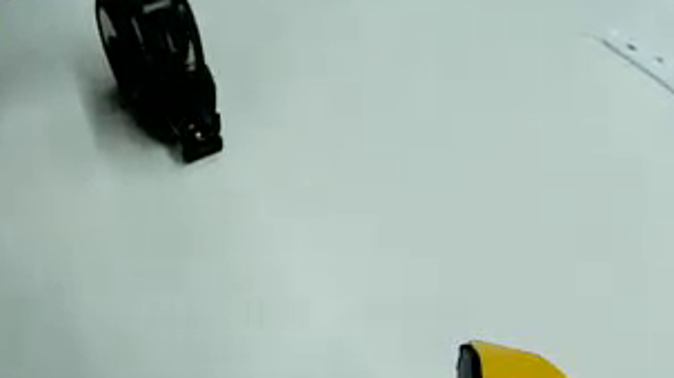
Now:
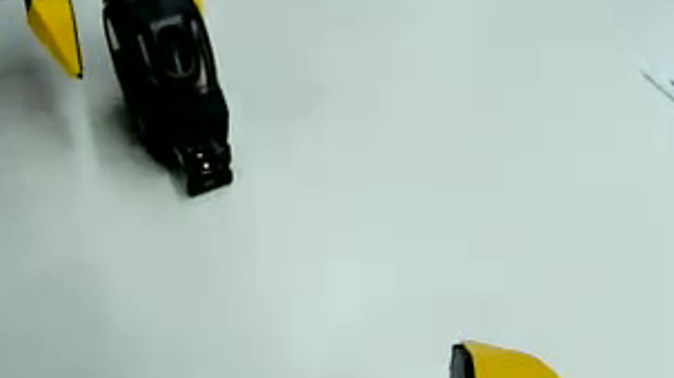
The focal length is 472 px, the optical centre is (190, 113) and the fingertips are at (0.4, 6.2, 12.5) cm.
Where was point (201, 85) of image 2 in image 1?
[189, 62]
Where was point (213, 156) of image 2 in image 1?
[204, 125]
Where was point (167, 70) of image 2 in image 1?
[161, 47]
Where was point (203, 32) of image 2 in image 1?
[189, 13]
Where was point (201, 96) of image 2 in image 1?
[189, 72]
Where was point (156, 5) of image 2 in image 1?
out of view
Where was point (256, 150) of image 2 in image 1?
[247, 128]
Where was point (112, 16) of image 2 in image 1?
[105, 6]
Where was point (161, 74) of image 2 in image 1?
[155, 52]
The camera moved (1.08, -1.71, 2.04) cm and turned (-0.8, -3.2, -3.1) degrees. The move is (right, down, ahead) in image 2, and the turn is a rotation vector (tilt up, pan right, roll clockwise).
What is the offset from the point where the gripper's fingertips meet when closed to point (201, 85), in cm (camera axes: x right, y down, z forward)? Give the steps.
Match in image 1: (189, 62)
Lens distortion: small
Corrected for the turn = (189, 62) rotated by (0.8, 3.2, 3.1) degrees = (218, 56)
Shift in y = 56 − 85 = -29 px
Pixels from centre = 56 − 113 = -57 px
Depth = (focal length × move down − pixels from centre × move ahead) ÷ shift = (472 × (-1.71) − (-57) × 2.04) ÷ (-29) = (-807.12 − (-116.28)) ÷ (-29) = -690.84 ÷ (-29) = 23.8 cm
Right of the camera = (x − centre x) × depth ÷ focal length = (201 − 190) × 23.8 ÷ 472 = 0.6 cm
Down from the camera = (y − centre y) × depth ÷ focal length = (85 − 113) × 23.8 ÷ 472 = -1.4 cm
Offset = (right, down, depth) − fingertips = (0.6, -1.4, 23.8) − (0.4, 6.2, 12.5) = (0.2, -7.6, 11.3) cm
Would closing now pinch that exact spot? no
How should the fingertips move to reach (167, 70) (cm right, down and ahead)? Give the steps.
Match in image 1: (161, 47)
Lens distortion: small
Corrected for the turn = (161, 47) rotated by (0.8, 3.2, 3.1) degrees = (191, 40)
Shift in y = 40 − 70 = -30 px
Pixels from centre = 40 − 113 = -73 px
Depth = (focal length × move down − pixels from centre × move ahead) ÷ shift = (472 × (-1.71) − (-73) × 2.04) ÷ (-30) = (-807.12 − (-148.92)) ÷ (-30) = -658.2 ÷ (-30) = 21.9 cm
Right of the camera = (x − centre x) × depth ÷ focal length = (167 − 190) × 21.9 ÷ 472 = -1.1 cm
Down from the camera = (y − centre y) × depth ÷ focal length = (70 − 113) × 21.9 ÷ 472 = -2.0 cm
Offset = (right, down, depth) − fingertips = (-1.1, -2.0, 21.9) − (0.4, 6.2, 12.5) = (-1.5, -8.2, 9.4) cm
Would closing now pinch that exact spot? no
